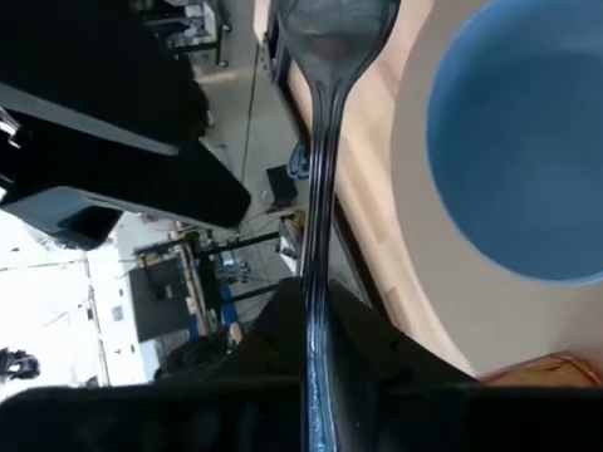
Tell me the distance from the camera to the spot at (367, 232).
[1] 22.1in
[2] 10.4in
1
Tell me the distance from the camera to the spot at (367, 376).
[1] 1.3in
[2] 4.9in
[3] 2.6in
3
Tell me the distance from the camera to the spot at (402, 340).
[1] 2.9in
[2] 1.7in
1
